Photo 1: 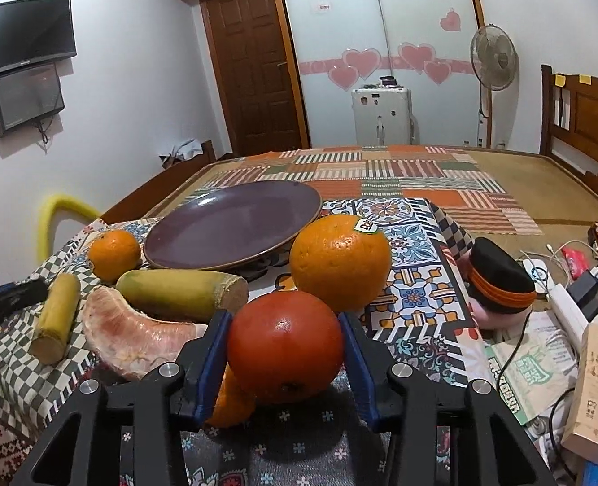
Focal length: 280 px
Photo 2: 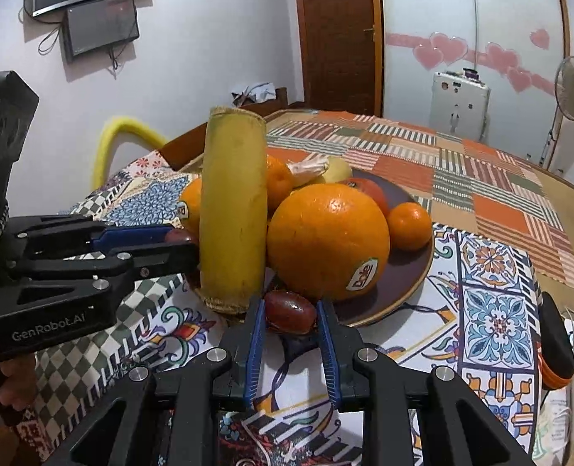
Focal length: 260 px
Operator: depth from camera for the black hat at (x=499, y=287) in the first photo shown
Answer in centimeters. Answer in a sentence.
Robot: The camera is separated from the black hat at (x=499, y=287) in the first photo shown by 28.6 cm.
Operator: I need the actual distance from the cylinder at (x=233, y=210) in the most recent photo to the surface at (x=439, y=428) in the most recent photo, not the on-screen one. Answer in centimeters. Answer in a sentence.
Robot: The segment joining the cylinder at (x=233, y=210) in the most recent photo and the surface at (x=439, y=428) in the most recent photo has a length of 12.1 cm.
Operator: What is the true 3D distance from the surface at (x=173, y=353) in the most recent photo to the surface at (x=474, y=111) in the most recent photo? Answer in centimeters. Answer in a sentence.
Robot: From the surface at (x=173, y=353) in the most recent photo to the surface at (x=474, y=111) in the most recent photo it is 171.2 cm.
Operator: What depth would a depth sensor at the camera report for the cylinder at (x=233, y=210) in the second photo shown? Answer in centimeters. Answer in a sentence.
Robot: Relative to the camera, the cylinder at (x=233, y=210) in the second photo shown sits at a depth of 12.3 cm.
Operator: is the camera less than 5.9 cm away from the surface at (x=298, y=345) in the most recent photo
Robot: No
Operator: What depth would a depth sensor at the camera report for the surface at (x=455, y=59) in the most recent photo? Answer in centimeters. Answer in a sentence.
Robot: Looking through the camera, the surface at (x=455, y=59) in the most recent photo is about 119.5 cm away.
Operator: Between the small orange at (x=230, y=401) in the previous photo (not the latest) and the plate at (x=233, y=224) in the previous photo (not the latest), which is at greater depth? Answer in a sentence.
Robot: Looking at the small orange at (x=230, y=401) in the previous photo (not the latest) and the plate at (x=233, y=224) in the previous photo (not the latest), the one further back is the plate.
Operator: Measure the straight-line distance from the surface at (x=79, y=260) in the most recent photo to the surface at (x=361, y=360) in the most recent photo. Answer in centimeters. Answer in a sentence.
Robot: Measured point to point, the surface at (x=79, y=260) in the most recent photo and the surface at (x=361, y=360) in the most recent photo are 11.8 cm apart.
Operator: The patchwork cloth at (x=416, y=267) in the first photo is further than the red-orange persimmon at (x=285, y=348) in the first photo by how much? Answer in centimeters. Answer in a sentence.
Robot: The camera's distance to the patchwork cloth at (x=416, y=267) in the first photo is greater than its distance to the red-orange persimmon at (x=285, y=348) in the first photo by 11.5 cm.
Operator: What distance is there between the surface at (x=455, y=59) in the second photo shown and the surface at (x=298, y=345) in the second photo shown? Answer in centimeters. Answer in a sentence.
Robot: The 3D distance between the surface at (x=455, y=59) in the second photo shown and the surface at (x=298, y=345) in the second photo shown comes to 204.4 cm.
